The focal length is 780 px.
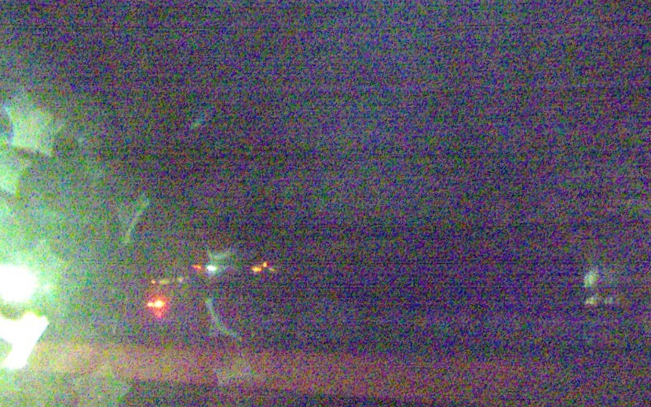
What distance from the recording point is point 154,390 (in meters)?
3.70

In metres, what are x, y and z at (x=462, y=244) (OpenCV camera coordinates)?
(3.82, 1.17, 22.52)

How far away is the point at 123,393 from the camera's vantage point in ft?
12.7

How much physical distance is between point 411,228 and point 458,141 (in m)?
2.43

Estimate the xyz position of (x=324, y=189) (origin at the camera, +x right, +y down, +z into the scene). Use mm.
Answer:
(-58, -235, 15131)

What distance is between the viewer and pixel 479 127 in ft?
71.7

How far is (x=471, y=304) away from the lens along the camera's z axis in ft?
70.9

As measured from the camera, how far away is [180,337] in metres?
70.2

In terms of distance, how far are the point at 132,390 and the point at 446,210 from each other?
62.2 feet

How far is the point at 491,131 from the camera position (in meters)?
20.4

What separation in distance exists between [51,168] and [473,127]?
11126mm

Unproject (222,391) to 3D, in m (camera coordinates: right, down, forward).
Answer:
(-0.47, 0.82, 3.43)

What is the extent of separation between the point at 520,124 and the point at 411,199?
3486 millimetres

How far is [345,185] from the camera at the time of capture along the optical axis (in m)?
13.2

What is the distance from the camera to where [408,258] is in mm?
21205

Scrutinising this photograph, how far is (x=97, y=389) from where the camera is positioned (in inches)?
159

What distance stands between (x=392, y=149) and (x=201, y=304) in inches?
382
